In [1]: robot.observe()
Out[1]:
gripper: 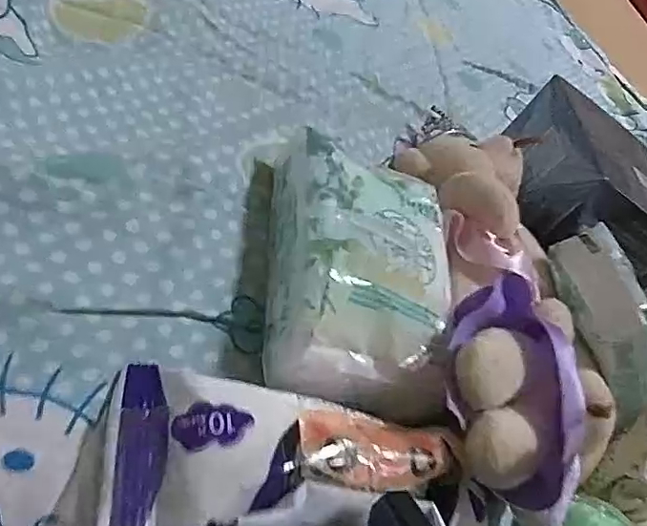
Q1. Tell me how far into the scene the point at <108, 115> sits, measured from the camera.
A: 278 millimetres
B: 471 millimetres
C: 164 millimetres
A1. C: 164 millimetres

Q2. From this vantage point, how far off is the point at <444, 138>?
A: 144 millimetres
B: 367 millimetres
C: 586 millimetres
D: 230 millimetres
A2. D: 230 millimetres

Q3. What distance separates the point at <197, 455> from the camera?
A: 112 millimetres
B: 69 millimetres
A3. A: 112 millimetres

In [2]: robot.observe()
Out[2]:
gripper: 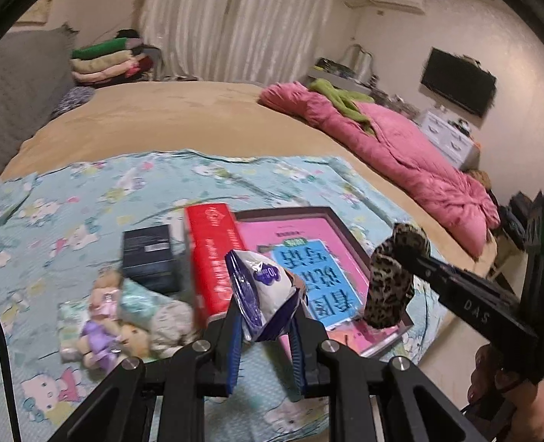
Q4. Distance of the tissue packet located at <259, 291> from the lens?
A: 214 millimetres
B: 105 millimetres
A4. B: 105 millimetres

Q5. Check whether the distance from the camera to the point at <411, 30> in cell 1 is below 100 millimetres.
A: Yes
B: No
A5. B: No

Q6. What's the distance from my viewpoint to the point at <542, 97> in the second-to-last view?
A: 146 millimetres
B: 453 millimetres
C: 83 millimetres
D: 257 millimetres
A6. D: 257 millimetres

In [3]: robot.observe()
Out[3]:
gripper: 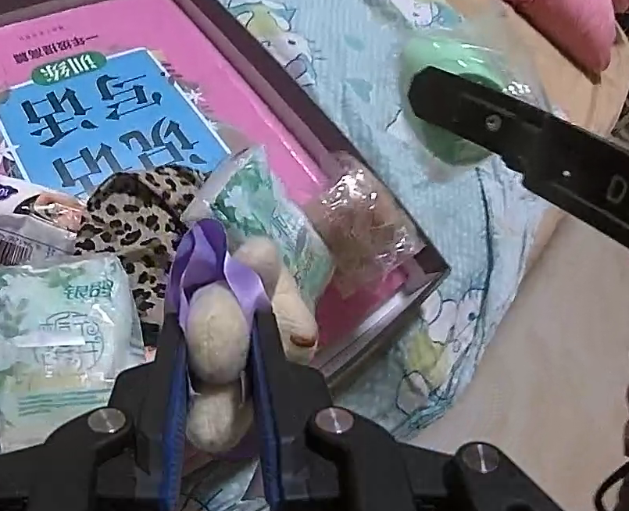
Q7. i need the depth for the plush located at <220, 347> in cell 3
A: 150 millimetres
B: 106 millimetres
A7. B: 106 millimetres

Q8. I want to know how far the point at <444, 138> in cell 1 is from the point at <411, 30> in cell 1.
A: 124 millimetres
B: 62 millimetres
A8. A: 124 millimetres

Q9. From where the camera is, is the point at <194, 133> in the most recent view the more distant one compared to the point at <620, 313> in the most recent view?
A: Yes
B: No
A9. B: No

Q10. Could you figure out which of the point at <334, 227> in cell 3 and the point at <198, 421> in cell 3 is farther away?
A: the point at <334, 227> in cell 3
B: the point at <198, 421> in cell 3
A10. A: the point at <334, 227> in cell 3

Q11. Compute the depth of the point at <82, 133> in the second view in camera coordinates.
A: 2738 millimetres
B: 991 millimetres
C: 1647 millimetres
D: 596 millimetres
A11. D: 596 millimetres

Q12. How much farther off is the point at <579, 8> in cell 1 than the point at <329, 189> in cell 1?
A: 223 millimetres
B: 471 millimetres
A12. B: 471 millimetres

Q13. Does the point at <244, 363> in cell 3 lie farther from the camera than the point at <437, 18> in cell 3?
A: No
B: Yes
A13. A: No

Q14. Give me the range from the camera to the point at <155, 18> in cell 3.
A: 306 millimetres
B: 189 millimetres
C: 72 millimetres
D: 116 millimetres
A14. A: 306 millimetres

